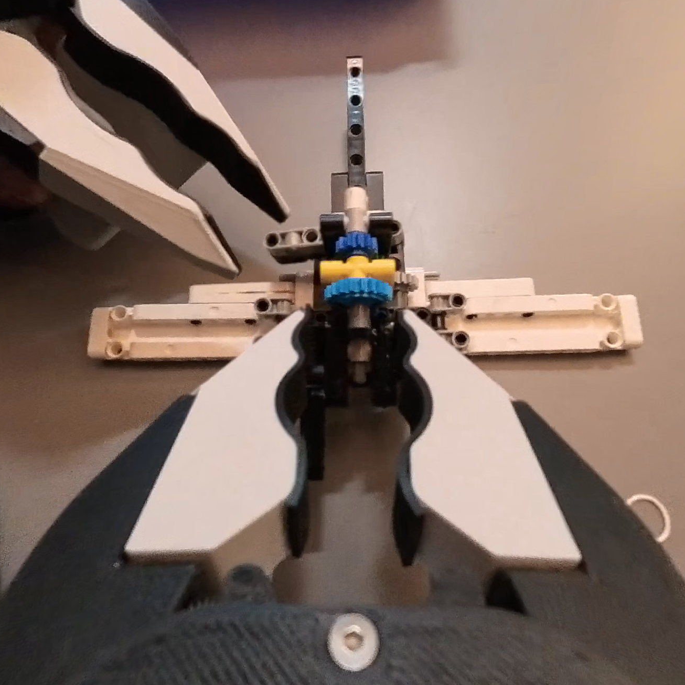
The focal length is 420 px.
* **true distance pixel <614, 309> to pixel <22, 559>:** 25.8 centimetres
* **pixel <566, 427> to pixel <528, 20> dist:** 24.8 centimetres
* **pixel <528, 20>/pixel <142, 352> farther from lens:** pixel <528, 20>
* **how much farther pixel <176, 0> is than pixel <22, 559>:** 11.7 centimetres
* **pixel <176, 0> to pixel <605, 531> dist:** 36.2 centimetres
